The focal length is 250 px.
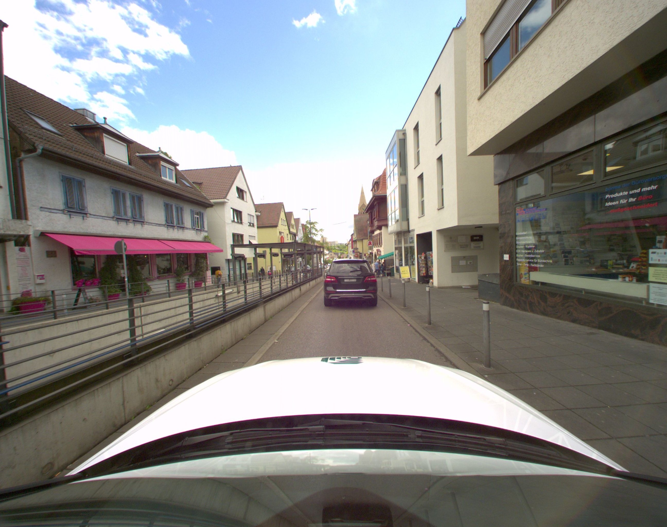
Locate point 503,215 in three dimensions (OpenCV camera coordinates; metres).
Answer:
(4.75, -1.31, 7.16)

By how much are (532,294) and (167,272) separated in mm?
22088

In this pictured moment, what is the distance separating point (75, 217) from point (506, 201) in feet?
57.3

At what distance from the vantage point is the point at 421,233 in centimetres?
1521

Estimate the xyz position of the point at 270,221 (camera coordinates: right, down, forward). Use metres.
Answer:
(-12.53, -7.36, 46.06)

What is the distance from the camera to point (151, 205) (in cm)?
1608

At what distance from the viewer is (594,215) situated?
6718mm

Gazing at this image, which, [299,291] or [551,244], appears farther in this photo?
[299,291]

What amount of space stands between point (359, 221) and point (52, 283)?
60.3 m

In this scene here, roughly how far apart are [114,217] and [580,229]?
19805 mm

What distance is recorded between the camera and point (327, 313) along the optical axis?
7.69 metres

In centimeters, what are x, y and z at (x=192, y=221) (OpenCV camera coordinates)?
(-1178, -324, 2016)

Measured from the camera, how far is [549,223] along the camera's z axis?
669 centimetres

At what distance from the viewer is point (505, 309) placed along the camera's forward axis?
22.0ft

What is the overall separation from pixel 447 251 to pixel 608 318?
8288mm

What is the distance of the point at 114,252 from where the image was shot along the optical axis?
38.8ft

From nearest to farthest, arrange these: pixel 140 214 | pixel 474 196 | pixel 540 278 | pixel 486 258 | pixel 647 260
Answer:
1. pixel 647 260
2. pixel 540 278
3. pixel 474 196
4. pixel 486 258
5. pixel 140 214

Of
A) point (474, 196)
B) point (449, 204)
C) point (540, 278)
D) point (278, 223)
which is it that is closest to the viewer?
point (540, 278)

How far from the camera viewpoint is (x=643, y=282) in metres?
4.22

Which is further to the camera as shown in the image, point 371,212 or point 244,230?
point 371,212

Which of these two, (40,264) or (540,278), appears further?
(40,264)

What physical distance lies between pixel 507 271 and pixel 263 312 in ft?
22.6

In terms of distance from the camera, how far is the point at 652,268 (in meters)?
3.79
